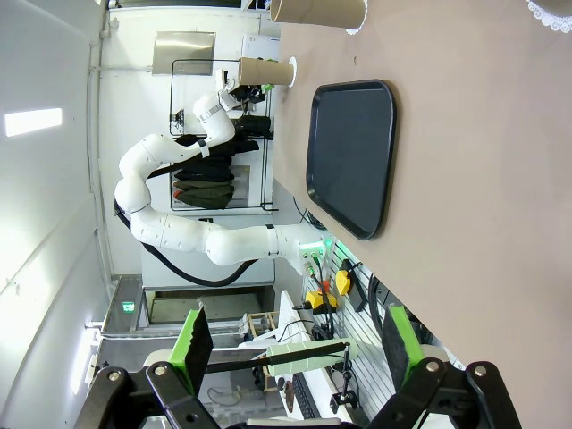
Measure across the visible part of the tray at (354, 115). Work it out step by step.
Physical span ~ 26.6 cm
Opposite edges: (344, 226), (356, 82)
Span in pixels = sqrt((356 - 344)**2 + (226 - 82)**2) = 144 px
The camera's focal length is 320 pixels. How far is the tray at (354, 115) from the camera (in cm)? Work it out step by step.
Distance from the camera = focal length * physical span / span in pixels = 320 * 26.6 / 144 = 59.1 cm
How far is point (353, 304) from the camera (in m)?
0.871
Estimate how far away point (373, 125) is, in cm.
49.9
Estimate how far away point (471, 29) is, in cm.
27.4
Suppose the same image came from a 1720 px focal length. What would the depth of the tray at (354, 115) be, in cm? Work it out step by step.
Distance from the camera = focal length * physical span / span in pixels = 1720 * 26.6 / 144 = 317.7 cm
